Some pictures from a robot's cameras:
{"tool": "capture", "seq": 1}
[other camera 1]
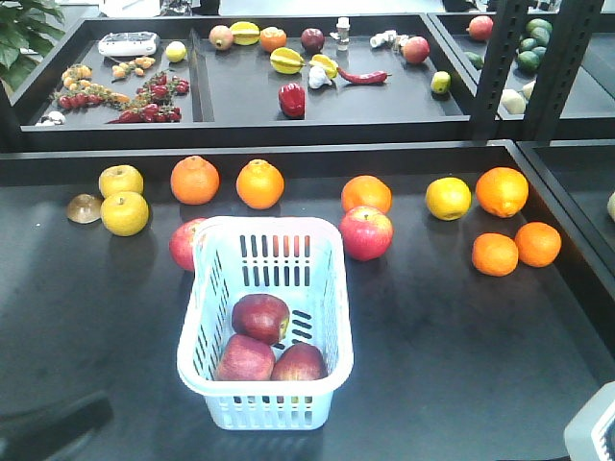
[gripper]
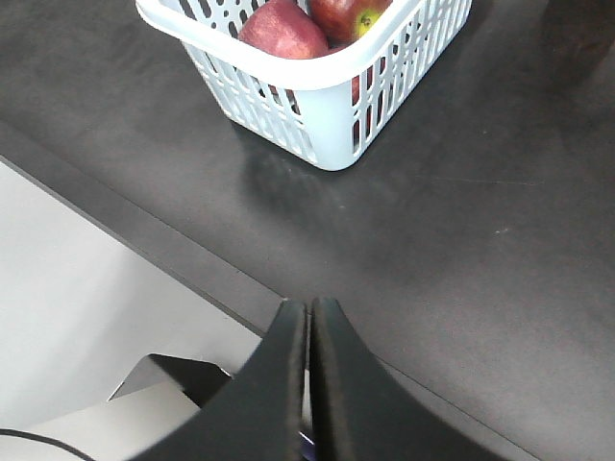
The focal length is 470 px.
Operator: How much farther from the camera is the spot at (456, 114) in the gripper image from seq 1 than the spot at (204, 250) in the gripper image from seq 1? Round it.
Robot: 6 centimeters
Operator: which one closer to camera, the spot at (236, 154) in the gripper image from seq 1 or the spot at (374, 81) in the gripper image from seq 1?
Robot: The spot at (374, 81) in the gripper image from seq 1
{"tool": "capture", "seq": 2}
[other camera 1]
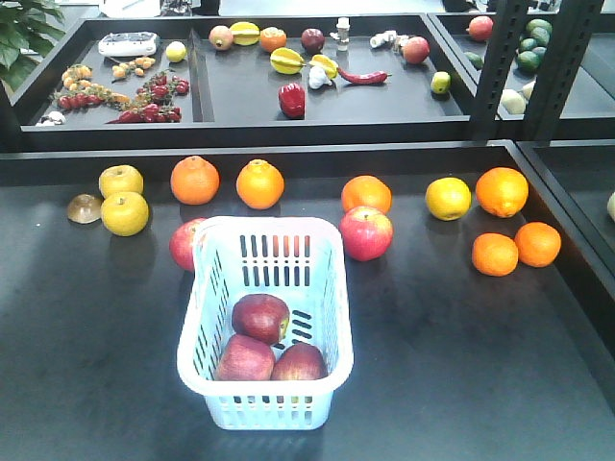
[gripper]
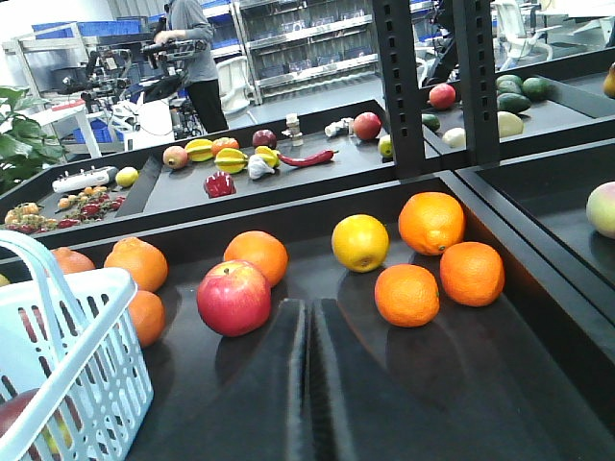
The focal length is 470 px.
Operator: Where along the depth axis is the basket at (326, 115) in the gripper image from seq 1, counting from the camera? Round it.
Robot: 31 centimeters
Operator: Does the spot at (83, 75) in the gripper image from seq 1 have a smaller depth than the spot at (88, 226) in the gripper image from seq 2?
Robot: Yep
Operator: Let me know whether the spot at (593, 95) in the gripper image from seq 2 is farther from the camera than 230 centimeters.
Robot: Nope
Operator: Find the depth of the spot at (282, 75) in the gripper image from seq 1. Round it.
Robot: 28 centimeters
